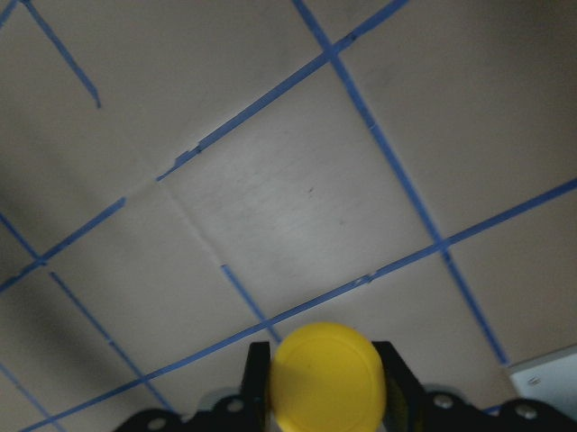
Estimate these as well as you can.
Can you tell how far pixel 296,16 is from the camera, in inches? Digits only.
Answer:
15.9
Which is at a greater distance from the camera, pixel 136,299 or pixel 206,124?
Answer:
pixel 136,299
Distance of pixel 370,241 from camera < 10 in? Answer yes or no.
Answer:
No.
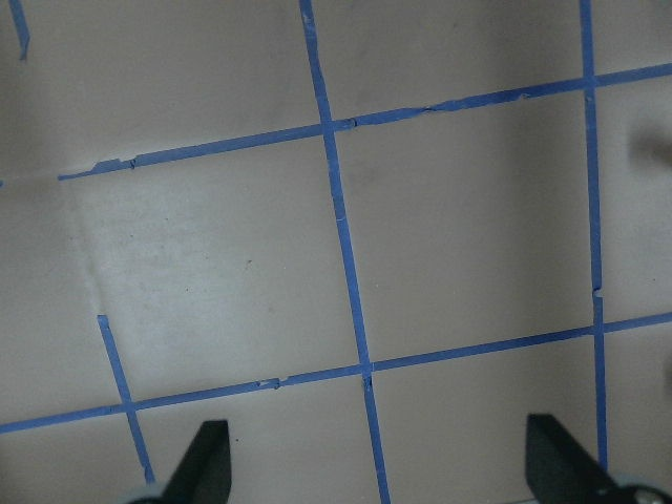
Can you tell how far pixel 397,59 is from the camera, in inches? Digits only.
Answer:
16.8
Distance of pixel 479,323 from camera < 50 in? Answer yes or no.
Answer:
Yes.
